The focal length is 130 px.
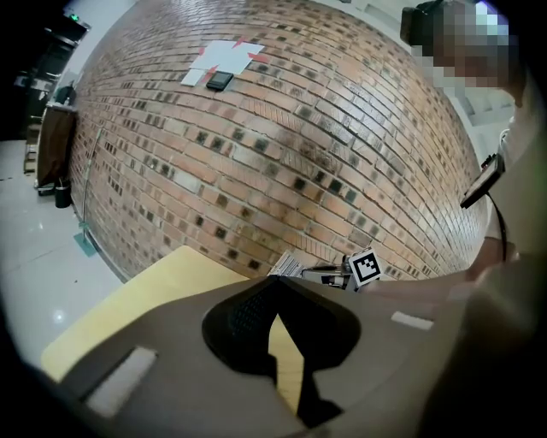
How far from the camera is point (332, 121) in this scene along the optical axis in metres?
0.39

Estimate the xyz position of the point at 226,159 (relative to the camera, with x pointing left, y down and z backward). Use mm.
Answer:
(174, -202, -425)

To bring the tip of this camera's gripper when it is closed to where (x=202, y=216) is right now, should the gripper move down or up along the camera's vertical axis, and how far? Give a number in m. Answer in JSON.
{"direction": "up", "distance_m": 0.049}

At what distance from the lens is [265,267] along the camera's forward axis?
0.51m

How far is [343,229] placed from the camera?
473 millimetres

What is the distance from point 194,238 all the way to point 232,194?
256mm

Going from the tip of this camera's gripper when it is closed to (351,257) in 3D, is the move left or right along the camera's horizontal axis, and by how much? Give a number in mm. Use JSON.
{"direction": "right", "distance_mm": 162}

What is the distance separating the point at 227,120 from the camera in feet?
1.29

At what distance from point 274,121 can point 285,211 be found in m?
0.33

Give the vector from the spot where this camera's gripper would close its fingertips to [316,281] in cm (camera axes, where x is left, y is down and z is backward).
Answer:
(-9.7, 11.2, -18.2)

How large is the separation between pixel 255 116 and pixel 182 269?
1.972 ft

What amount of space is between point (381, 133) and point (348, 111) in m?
0.17

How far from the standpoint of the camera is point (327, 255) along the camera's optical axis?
1.629ft

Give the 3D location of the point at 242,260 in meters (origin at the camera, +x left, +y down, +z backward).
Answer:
(0.133, 0.185, -0.506)

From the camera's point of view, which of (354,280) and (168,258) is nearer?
(354,280)

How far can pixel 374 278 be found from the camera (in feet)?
0.73

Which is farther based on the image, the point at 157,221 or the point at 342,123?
the point at 157,221

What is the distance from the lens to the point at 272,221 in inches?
18.51

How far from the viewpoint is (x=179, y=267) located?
0.38 meters

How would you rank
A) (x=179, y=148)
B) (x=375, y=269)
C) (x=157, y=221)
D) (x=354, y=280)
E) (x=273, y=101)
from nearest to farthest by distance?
(x=375, y=269) → (x=354, y=280) → (x=273, y=101) → (x=179, y=148) → (x=157, y=221)

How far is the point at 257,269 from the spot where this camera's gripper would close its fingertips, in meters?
0.45

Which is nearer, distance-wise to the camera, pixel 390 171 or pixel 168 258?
pixel 168 258

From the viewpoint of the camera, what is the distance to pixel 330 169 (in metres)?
0.43

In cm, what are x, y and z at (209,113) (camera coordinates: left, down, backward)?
(24.8, -39.2, -38.4)

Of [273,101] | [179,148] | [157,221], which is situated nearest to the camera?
[273,101]

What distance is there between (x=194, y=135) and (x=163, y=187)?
0.26 metres

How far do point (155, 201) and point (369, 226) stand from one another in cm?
94.8
